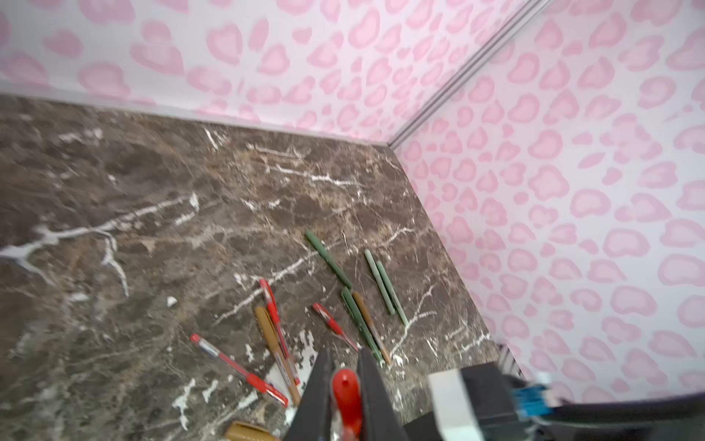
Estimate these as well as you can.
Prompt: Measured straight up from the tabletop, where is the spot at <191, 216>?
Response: 0.0 centimeters

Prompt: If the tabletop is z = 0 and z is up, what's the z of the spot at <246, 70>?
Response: 9.0 centimeters

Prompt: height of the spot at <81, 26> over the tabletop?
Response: 8.3 centimeters

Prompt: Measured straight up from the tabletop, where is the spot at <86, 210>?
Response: 0.0 centimeters

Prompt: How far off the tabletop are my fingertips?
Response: 28.7 centimeters

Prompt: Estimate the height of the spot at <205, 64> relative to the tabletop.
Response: 7.8 centimeters

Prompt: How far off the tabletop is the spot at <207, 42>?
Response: 11.4 centimeters

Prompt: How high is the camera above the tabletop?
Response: 37.3 centimeters

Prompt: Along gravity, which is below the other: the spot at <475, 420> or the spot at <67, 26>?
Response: the spot at <67, 26>

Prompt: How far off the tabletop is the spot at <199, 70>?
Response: 6.6 centimeters

